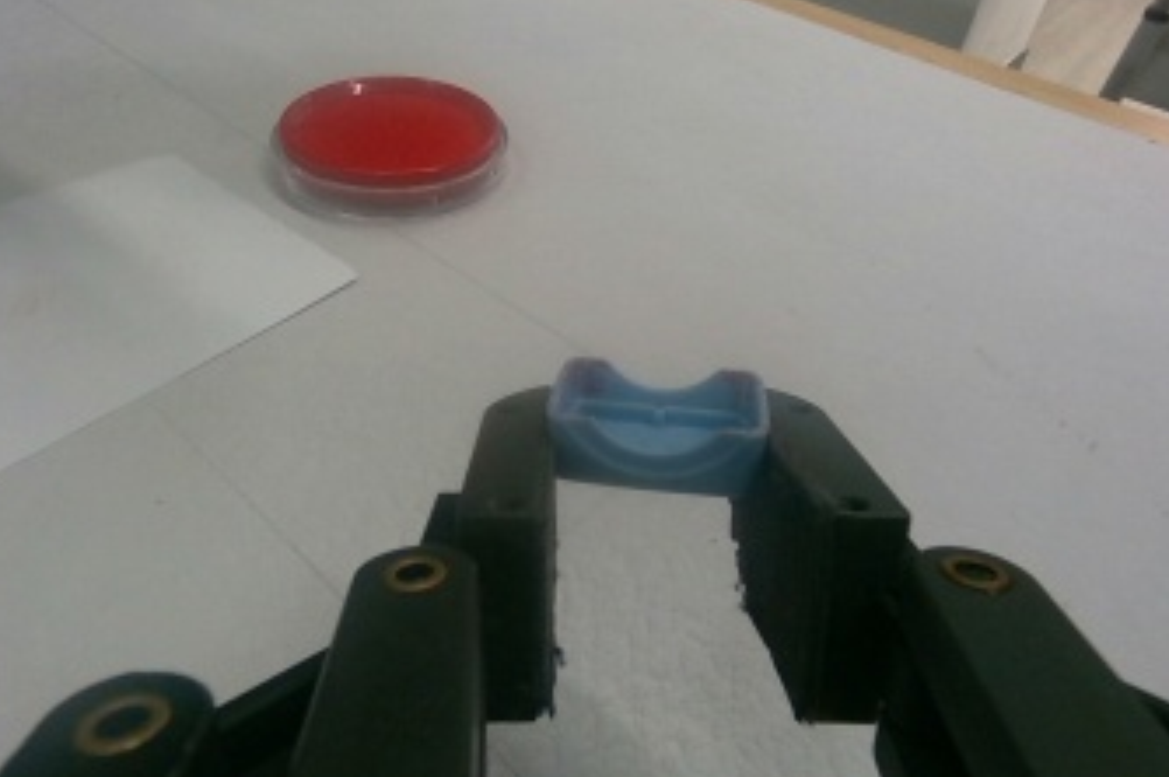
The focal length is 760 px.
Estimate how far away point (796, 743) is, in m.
0.14
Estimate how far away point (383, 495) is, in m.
0.17
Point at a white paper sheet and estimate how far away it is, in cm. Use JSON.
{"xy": [43, 309], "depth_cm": 20.6}
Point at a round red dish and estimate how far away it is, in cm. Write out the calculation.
Location: (386, 138)
Edge pixels: (278, 143), (502, 143)
Size in the image = 502 - 278 = 224 px
Real size ≈ 7.4 cm
Depth = focal length × real size / size in the image = 760 × 7.4 / 224 = 25.1 cm
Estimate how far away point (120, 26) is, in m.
0.34
